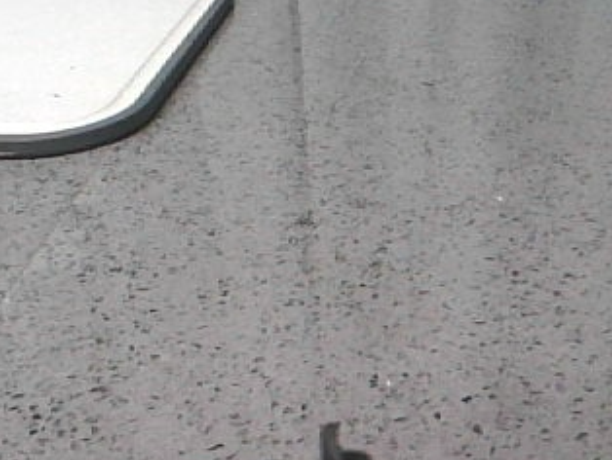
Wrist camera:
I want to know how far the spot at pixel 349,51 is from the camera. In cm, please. 46.4 cm
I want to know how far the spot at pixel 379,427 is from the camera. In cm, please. 22.5 cm
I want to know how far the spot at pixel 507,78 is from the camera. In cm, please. 42.4 cm
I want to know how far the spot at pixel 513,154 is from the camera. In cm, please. 35.5 cm
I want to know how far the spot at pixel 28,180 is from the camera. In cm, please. 35.3 cm
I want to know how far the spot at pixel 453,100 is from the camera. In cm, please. 40.4 cm
